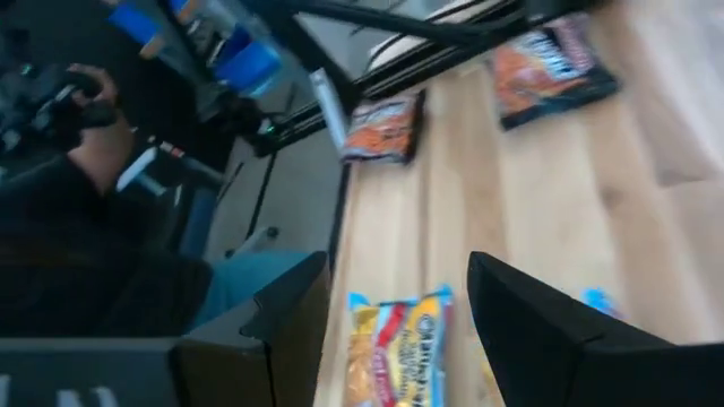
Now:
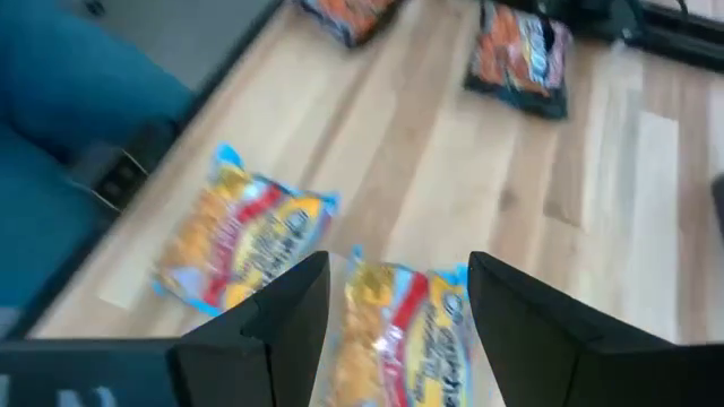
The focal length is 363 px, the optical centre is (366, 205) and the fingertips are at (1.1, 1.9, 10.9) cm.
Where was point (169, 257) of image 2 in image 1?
[348, 399]
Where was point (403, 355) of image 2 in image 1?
out of view
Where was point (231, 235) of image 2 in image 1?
[380, 361]
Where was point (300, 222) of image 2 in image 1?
[426, 323]
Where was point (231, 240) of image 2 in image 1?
[382, 365]
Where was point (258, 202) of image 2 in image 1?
[389, 325]
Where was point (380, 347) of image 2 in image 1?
out of view
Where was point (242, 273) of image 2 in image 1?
[402, 388]
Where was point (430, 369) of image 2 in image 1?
out of view
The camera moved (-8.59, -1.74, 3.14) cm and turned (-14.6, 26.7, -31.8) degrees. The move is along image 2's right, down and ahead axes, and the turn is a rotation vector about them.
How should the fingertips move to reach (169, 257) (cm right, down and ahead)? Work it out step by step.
In image 1: (348, 399)
Lens distortion: small
Corrected for the turn = (348, 399) rotated by (14.6, -26.7, 31.8) degrees = (87, 231)
Disparity in x = 87 - 169 = -82 px
Pixels from centre = 87 - 366 = -279 px
Depth = (focal length * move right - pixels from centre * move ahead) / disparity = (363 * (-8.59) - (-279) * 3.14) / (-82) = (-3118.17 - (-876.06)) / (-82) = -2242.11 / (-82) = 27.3 cm
Right of the camera ≈ -15.0 cm
Down from the camera ≈ 3.9 cm
Offset = (right, down, depth) - fingertips = (-15.0, 3.9, 27.3) - (1.1, 1.9, 10.9) = (-16.1, 2.0, 16.4) cm
Is that point where the fingertips would close? no
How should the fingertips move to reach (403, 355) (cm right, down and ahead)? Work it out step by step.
In image 1: out of view, so can't triangulate
Depth by eye ≈ 25.1 cm
Right of the camera = (x - centre x) * depth / focal length = (403 - 366) * 25.1 / 363 = 2.6 cm
Down from the camera = (y - centre y) * depth / focal length = (355 - 205) * 25.1 / 363 = 10.4 cm
Offset = (right, down, depth) - fingertips = (2.6, 10.4, 25.1) - (1.1, 1.9, 10.9) = (1.5, 8.5, 14.2) cm
Is that point where the fingertips would close? no
